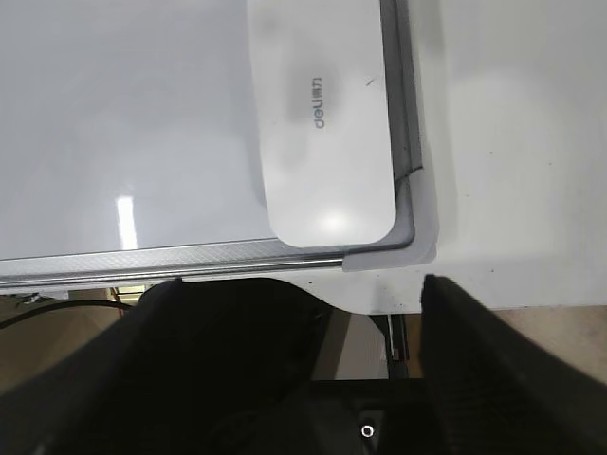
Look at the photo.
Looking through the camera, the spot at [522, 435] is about 2.7 inches away.
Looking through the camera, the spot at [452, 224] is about 9.7 inches away.
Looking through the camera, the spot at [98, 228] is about 10.9 inches away.
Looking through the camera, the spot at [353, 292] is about 10.3 inches away.
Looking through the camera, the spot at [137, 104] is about 10.5 inches away.
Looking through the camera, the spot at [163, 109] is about 10.3 inches away.
